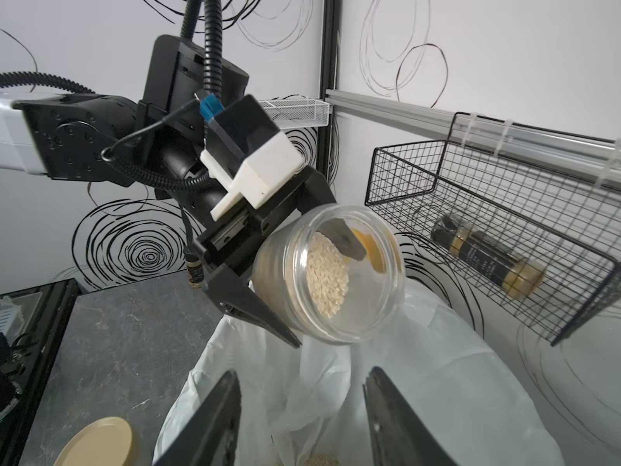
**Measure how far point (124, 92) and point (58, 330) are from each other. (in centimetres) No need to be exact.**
Approx. 50 centimetres

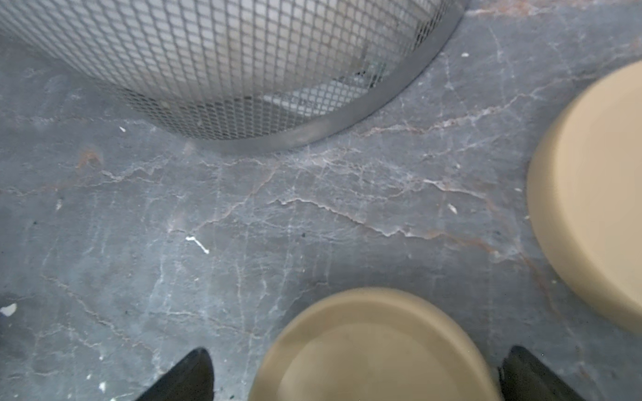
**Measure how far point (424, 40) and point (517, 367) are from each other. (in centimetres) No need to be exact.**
Approx. 11 centimetres

